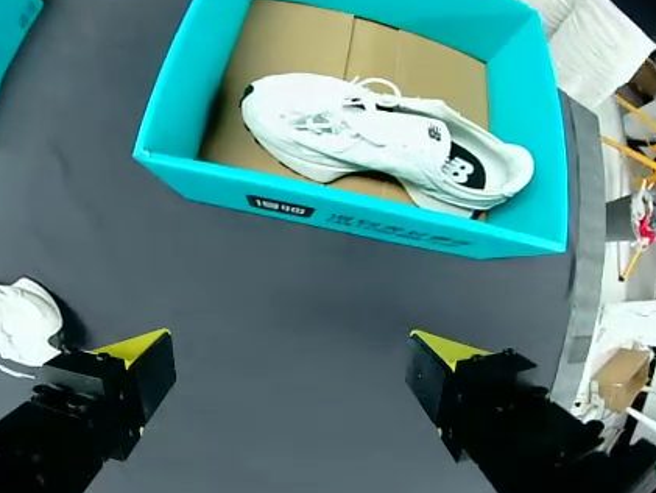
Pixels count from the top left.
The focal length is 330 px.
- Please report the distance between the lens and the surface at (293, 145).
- Depth: 11.7 inches.
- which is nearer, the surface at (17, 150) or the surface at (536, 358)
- It looks like the surface at (17, 150) is nearer.
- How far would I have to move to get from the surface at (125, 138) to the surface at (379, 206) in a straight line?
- About 12.1 inches, straight-line.
